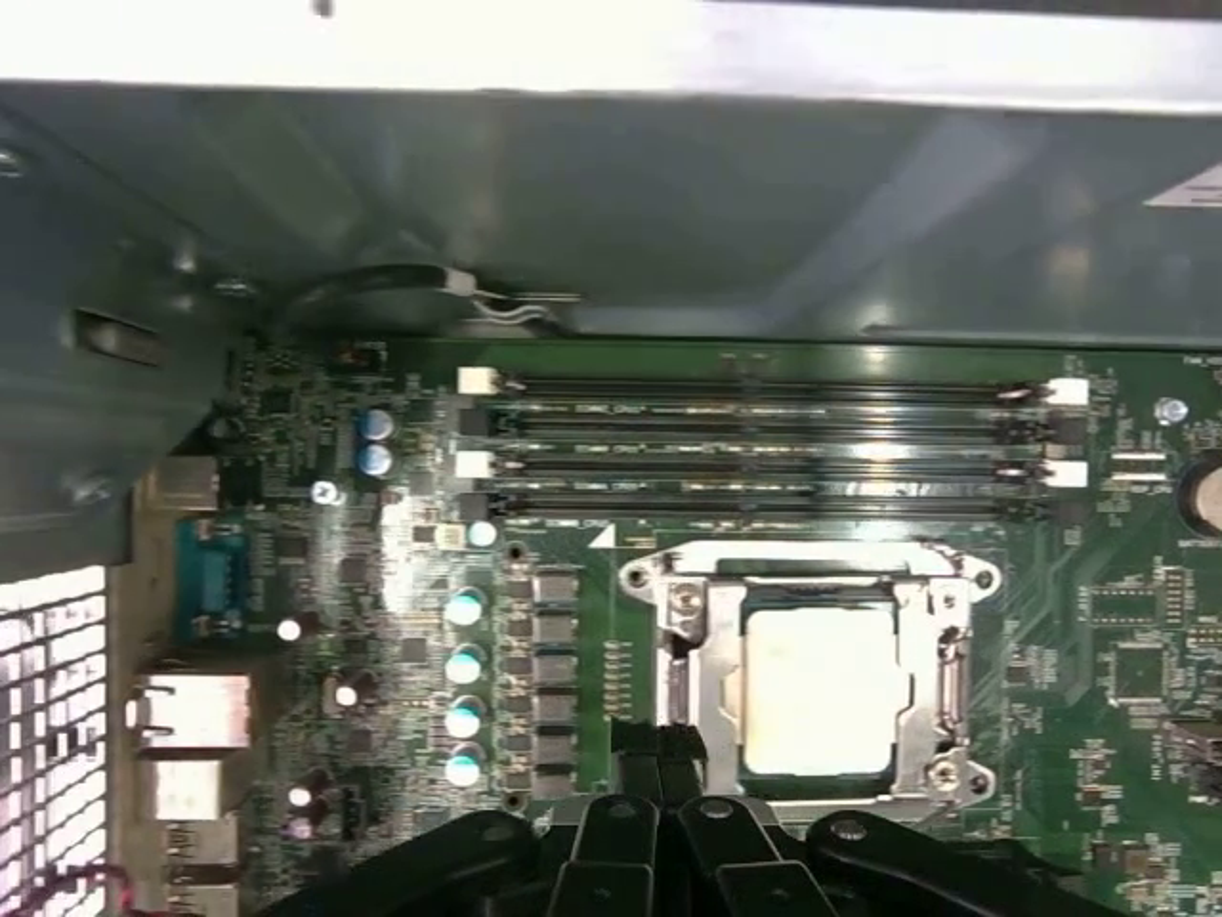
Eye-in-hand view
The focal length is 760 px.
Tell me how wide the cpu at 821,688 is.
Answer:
0.043 m
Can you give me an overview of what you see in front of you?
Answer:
I'm looking into an open grey metal computer case with a green motherboard inside. A processor sits in its metal socket, with a row of long memory slots beside it and ports along the left edge. My black gripper is at the bottom of the view.
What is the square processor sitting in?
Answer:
It is sitting in a silver metal socket frame on the green circuit board.
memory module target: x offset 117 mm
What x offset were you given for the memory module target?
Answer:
117 mm
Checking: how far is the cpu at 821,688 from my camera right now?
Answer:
0.197 m
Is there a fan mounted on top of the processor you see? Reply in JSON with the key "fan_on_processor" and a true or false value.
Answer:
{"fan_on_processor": false}
